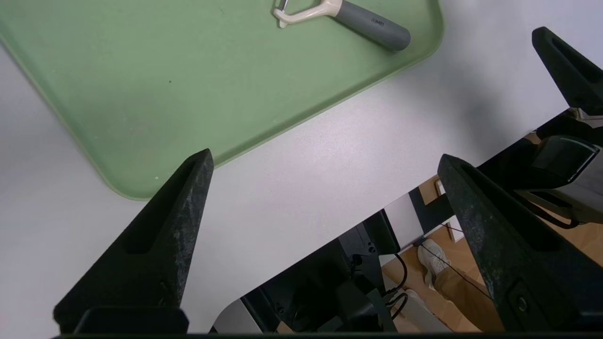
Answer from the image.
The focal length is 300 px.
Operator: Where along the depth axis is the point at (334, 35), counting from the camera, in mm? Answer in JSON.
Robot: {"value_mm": 309}
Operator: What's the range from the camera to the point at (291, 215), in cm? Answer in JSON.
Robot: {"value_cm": 33.5}
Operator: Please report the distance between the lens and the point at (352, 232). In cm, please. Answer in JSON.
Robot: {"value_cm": 49.9}
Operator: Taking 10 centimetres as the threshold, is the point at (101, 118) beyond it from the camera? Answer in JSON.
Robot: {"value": true}
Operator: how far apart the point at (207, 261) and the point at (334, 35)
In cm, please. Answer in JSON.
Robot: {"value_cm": 26.7}
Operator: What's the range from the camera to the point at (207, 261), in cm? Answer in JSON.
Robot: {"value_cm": 31.3}
